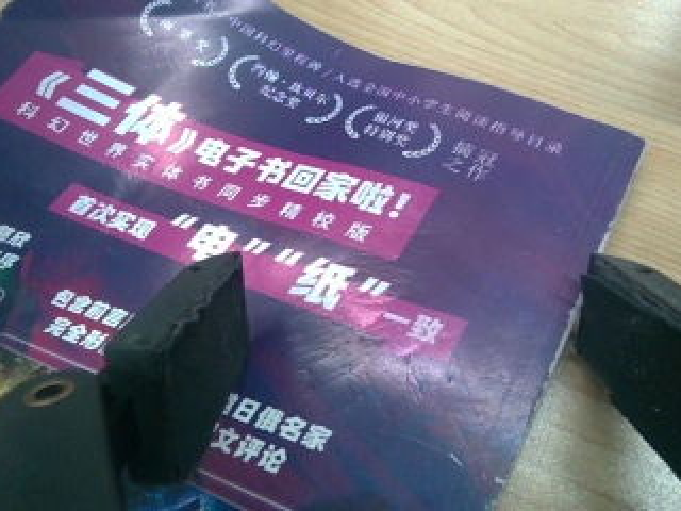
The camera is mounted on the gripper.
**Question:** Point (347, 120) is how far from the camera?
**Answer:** About 135 mm.

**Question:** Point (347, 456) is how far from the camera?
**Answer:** About 89 mm.

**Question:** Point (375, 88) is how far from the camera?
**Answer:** About 139 mm.

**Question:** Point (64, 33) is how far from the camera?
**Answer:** About 150 mm.

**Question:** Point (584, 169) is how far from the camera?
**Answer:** About 114 mm.

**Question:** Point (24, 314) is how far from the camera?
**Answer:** About 116 mm.

